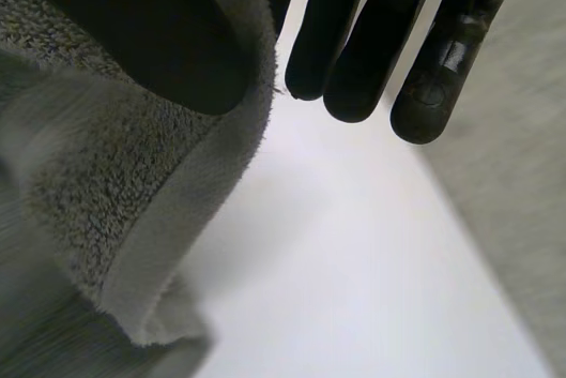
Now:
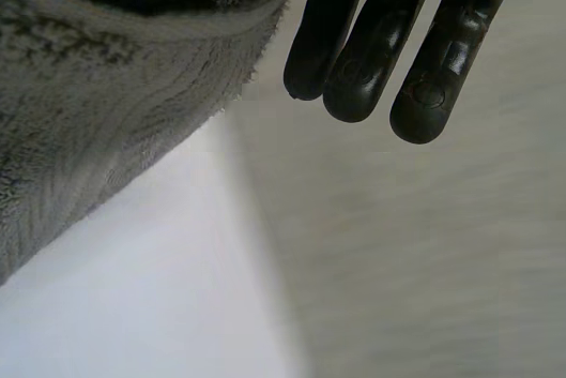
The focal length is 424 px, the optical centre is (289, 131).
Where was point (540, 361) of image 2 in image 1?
out of view
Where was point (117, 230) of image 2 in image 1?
[382, 280]
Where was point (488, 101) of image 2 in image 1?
out of view
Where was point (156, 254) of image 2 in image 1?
[421, 300]
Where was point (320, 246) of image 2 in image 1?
out of view
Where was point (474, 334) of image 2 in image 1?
out of view
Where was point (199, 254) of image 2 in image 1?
[457, 297]
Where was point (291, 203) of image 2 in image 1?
[540, 232]
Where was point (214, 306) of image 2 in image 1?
[489, 354]
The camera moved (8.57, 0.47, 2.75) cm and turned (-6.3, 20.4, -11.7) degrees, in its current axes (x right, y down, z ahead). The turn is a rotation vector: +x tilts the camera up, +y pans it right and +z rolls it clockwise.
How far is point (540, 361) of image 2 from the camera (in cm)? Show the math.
In image 1: out of view, so can't triangulate
Estimated depth ≈ 52.3 cm
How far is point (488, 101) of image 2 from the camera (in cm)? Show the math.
In image 1: out of view, so can't triangulate
Estimated depth ≈ 51.4 cm
